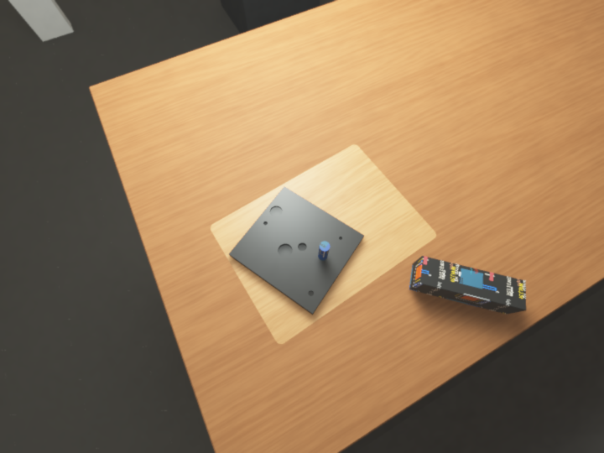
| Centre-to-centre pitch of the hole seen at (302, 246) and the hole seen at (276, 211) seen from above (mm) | 73 |
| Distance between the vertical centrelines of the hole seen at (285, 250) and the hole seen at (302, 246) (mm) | 26 |
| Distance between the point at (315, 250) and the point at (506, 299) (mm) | 261 |
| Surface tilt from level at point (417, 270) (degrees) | 89 |
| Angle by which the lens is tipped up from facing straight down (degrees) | 23 |
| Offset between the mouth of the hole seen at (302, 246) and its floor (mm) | 7 |
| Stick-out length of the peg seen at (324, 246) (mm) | 45 |
